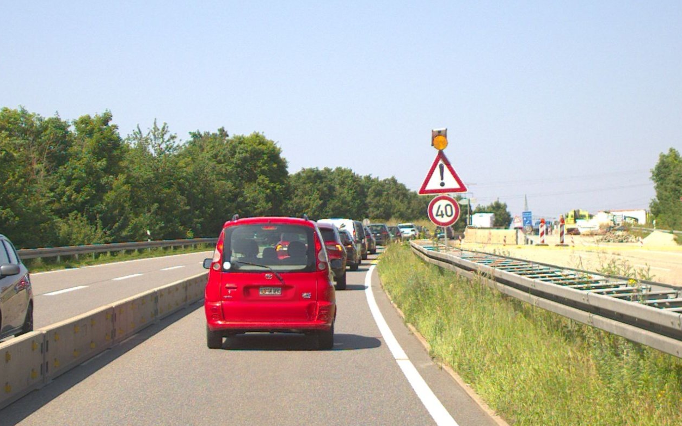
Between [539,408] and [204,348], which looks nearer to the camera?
[539,408]

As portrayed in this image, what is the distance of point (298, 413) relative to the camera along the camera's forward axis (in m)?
15.4

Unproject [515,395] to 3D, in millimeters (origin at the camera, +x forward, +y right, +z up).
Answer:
(15402, 1439, -1496)

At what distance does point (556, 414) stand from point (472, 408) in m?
2.36

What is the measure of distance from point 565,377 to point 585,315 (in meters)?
2.23

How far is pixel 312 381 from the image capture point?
61.0 feet

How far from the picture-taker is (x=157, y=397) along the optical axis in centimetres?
1671

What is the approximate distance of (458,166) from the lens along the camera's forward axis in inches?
1717

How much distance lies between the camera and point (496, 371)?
1693 cm

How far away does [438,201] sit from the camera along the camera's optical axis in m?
43.5

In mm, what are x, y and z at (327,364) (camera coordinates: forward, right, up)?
(20594, -141, -1669)

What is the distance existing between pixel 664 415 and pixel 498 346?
262 inches

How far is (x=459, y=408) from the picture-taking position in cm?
1584

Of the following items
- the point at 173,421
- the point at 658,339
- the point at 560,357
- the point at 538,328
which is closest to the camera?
the point at 658,339

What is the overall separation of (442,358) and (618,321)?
676 centimetres

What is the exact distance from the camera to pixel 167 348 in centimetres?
2326

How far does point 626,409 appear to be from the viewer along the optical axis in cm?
1300

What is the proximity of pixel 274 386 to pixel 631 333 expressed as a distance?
14.8ft

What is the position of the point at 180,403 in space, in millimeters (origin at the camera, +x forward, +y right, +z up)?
(16140, -1391, -1649)

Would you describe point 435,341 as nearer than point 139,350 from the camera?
No

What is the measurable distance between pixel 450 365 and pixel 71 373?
4475 millimetres

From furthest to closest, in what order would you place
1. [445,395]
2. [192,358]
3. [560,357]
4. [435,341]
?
[435,341], [192,358], [445,395], [560,357]

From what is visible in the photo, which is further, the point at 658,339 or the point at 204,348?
the point at 204,348
